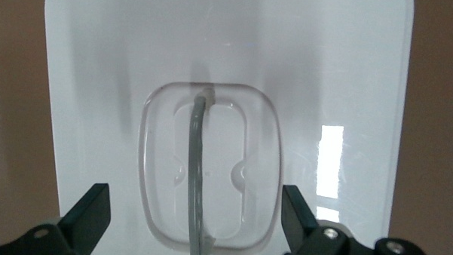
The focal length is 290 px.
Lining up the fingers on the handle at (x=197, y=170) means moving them 0.0 centimetres right and 1.4 centimetres up.
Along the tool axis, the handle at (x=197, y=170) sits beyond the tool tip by 0.9 centimetres.
